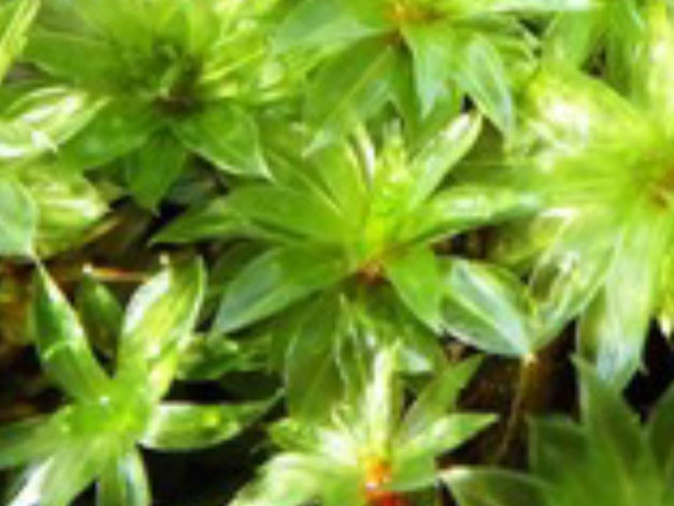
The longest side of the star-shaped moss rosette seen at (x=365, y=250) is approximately 0.5 inches.
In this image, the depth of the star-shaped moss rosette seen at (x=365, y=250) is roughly 3.8 inches.
